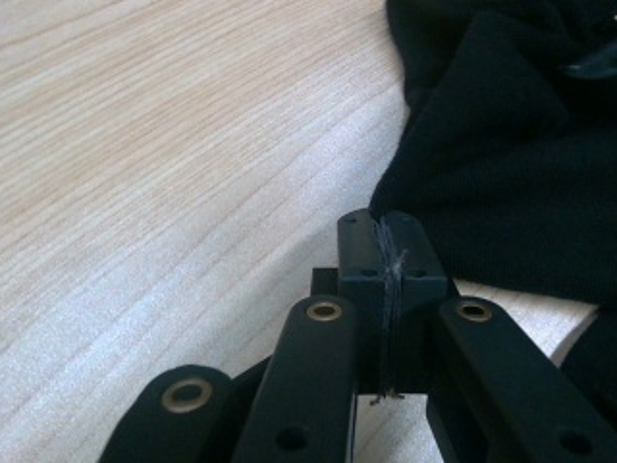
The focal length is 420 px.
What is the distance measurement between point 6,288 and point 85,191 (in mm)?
32

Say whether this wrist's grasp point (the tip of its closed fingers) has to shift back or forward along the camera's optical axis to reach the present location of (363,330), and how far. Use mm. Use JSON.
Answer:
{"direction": "back", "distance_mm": 34}

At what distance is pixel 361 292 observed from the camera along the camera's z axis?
0.077 metres

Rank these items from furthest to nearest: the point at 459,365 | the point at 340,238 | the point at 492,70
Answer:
the point at 492,70 → the point at 340,238 → the point at 459,365

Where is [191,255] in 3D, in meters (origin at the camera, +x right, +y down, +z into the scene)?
(-0.031, 0.007, 0.116)

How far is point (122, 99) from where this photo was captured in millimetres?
136

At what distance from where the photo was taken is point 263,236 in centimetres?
11.9

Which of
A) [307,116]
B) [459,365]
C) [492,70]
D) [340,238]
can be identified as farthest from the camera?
[307,116]

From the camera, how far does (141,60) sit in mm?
143

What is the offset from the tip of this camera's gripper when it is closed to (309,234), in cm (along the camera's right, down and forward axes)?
(-1.7, -0.7, 0.6)

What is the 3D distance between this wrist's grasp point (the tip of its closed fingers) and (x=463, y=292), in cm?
2.6

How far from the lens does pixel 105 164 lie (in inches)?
4.99

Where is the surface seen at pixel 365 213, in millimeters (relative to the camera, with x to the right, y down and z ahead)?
(14, -4, 102)

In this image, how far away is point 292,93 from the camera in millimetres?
138

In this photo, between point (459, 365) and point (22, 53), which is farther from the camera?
point (22, 53)

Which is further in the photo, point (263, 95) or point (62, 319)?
point (263, 95)

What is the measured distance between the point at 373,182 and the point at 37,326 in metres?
0.097

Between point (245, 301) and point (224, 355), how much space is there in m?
0.014

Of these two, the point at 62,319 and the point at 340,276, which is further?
the point at 62,319

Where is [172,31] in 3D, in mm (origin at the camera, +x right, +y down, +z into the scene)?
(-47, -69, 148)

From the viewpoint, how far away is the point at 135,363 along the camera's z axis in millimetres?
105

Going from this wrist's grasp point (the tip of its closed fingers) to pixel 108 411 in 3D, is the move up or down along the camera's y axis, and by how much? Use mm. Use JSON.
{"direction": "down", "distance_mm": 35}

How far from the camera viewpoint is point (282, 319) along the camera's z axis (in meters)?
0.110

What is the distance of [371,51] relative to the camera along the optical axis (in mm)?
147

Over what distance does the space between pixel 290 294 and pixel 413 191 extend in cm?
4.2

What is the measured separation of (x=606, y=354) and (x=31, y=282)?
14.7 centimetres

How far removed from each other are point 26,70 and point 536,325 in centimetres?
17.1
